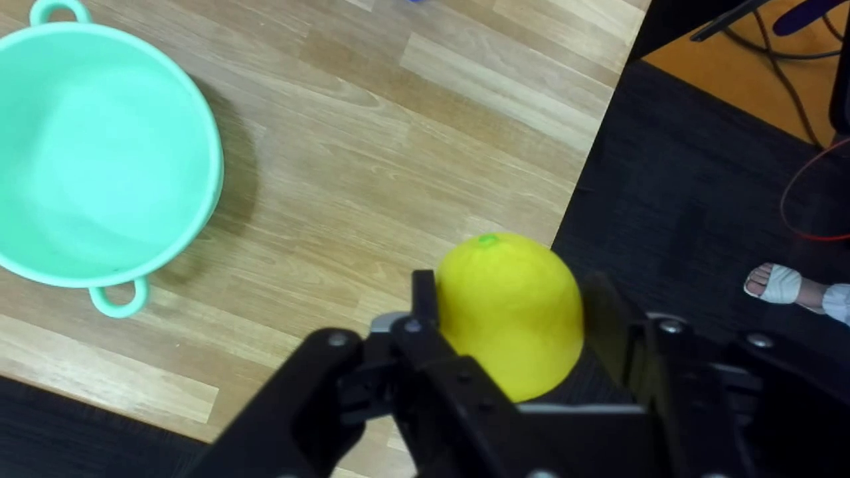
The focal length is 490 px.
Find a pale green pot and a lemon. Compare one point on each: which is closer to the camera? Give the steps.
Pale green pot: at (109, 153), depth ~ 33.5 cm
Lemon: at (507, 325), depth ~ 15.6 cm
Comparison: 15.6 < 33.5
Closer to the camera: lemon
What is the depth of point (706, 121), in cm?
122.8
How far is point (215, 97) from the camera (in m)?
0.346
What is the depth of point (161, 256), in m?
0.294
